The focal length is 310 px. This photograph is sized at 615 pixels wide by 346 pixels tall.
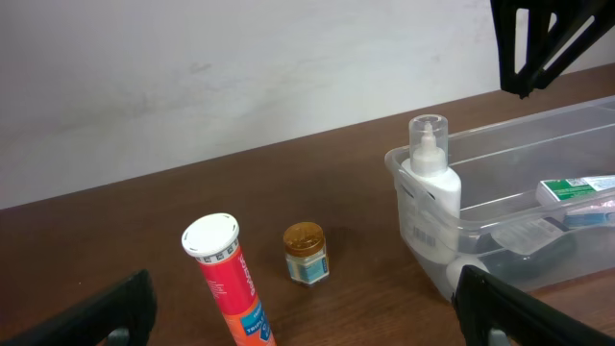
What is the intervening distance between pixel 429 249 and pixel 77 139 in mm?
597

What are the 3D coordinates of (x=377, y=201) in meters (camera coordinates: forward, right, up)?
(0.411, 0.090, -0.036)

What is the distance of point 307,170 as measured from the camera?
0.51m

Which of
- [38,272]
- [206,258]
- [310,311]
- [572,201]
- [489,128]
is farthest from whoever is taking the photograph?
[38,272]

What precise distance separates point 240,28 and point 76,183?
1.377 ft

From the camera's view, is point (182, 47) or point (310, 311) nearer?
point (310, 311)

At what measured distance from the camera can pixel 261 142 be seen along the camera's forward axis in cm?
62.6

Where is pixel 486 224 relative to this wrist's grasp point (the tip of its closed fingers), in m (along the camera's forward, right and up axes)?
(0.124, 0.127, -0.002)

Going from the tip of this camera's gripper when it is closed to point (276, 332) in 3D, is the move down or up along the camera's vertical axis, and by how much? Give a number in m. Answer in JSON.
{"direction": "down", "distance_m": 0.104}

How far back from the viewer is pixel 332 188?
0.45 meters

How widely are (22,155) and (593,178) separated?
82.8 centimetres

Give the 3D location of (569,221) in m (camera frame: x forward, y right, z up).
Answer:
(0.241, 0.204, -0.037)

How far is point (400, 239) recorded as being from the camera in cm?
34.4

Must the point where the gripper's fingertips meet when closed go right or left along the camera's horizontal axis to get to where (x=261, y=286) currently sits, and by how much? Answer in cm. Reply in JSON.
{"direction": "left", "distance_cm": 4.6}

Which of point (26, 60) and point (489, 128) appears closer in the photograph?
point (489, 128)

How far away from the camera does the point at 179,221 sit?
1.457 feet

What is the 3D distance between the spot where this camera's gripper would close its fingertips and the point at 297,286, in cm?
23.0

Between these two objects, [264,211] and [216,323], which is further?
[264,211]

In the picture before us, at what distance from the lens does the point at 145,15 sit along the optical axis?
19.20 inches

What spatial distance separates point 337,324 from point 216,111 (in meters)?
0.44

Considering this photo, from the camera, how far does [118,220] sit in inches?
18.64

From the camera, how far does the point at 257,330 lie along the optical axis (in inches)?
8.43

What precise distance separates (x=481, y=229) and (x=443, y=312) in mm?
88

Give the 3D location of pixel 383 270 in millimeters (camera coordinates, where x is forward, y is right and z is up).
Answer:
(310, 75, -97)

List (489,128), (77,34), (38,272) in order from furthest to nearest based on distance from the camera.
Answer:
(77,34)
(38,272)
(489,128)

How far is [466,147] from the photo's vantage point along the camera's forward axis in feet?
1.10

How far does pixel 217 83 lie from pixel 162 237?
28.6 cm
